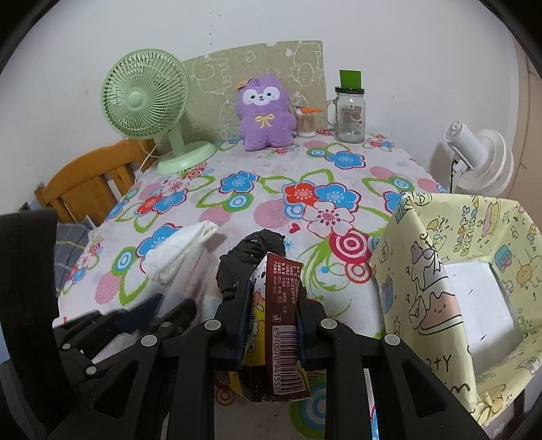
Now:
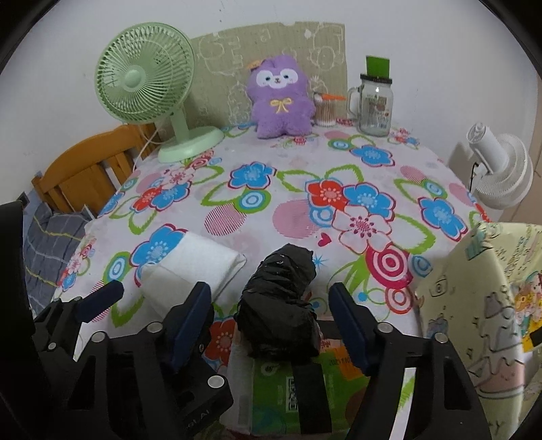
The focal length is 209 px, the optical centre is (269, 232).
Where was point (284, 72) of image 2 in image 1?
[267, 90]
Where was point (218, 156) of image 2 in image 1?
[210, 167]
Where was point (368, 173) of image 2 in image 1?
[339, 175]
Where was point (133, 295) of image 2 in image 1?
[139, 279]
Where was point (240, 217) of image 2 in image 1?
[227, 215]
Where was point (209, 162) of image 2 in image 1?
[203, 173]
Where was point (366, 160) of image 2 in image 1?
[338, 164]
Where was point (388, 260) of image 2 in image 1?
[349, 241]
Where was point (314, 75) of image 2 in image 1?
[295, 91]
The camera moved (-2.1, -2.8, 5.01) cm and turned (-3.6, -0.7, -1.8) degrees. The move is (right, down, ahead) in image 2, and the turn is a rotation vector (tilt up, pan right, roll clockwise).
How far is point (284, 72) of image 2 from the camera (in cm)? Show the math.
In image 1: (267, 90)
Lens distortion: too large to triangulate
Depth by eye ≈ 35.7 cm
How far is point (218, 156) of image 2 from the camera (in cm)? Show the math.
In image 1: (210, 167)
Lens distortion: small
With the camera's turn undone = (210, 167) rotated by (3.6, 0.7, 1.8) degrees = (214, 151)
Disparity in y = 151 − 156 = -5 px, too small to triangulate
Depth by eye ≈ 38.4 cm
